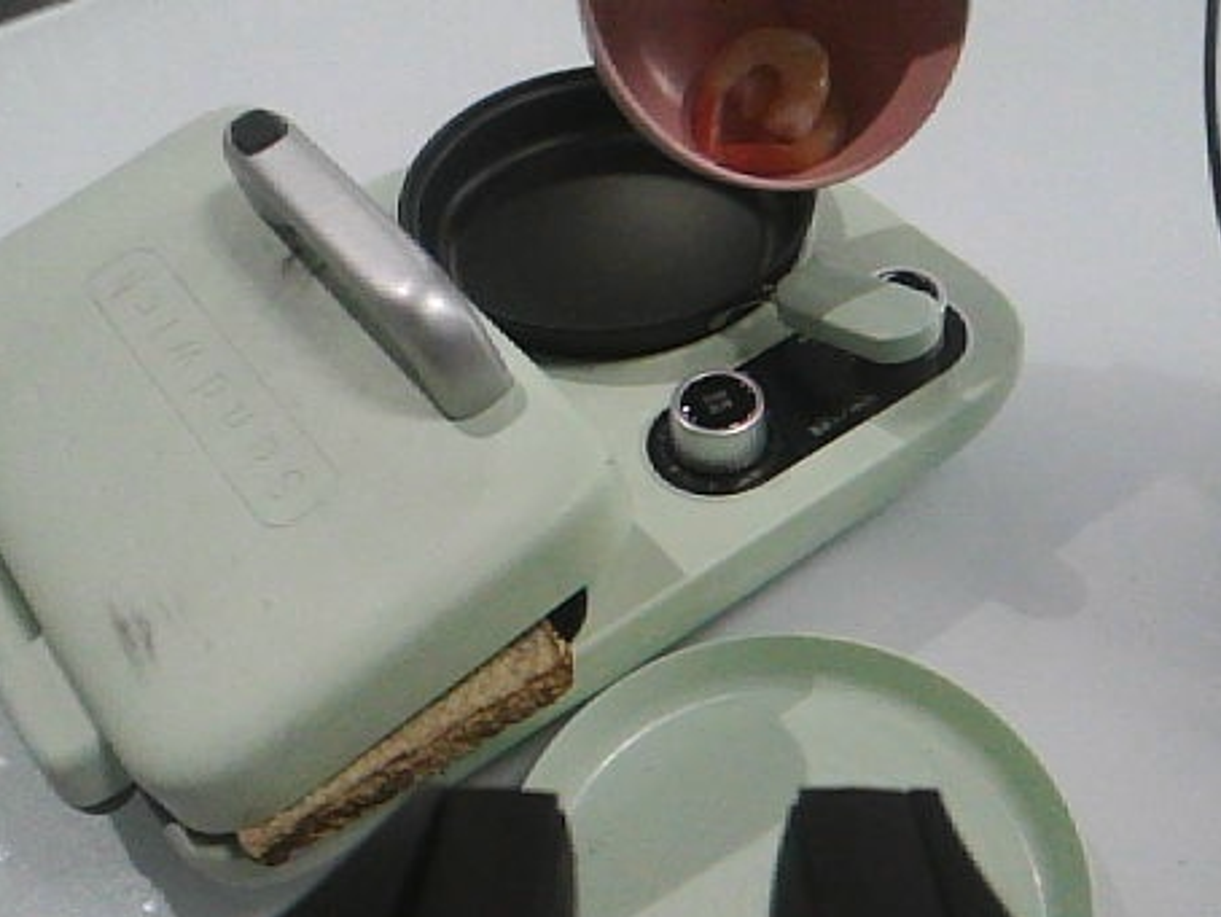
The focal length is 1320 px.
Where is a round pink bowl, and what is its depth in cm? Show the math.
Pixel: (888, 47)
Edges: (614, 95), (939, 95)
Apparent size = 939 - 614 = 325 px
Real size ~ 10.2 cm
Distance from the camera = focal length * real size / apparent size = 1320 * 10.2 / 325 = 41.4 cm
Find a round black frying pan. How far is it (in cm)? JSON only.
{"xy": [595, 248], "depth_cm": 53.6}
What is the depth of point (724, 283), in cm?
51.8
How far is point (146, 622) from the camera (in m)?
0.378
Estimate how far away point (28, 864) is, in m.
0.450
